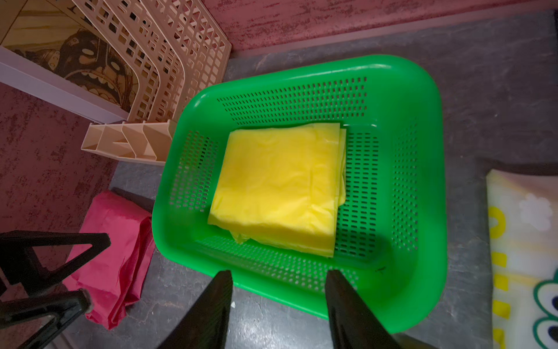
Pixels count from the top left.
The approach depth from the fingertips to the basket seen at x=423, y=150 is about 11.4 centimeters.
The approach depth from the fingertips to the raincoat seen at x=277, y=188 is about 20.9 centimeters.
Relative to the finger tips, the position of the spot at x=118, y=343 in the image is lower.
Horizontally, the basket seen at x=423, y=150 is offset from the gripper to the right.
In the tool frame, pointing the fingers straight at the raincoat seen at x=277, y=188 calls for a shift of 0.2 centimeters right and 7.4 centimeters down.
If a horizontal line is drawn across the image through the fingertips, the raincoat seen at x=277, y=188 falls above it.
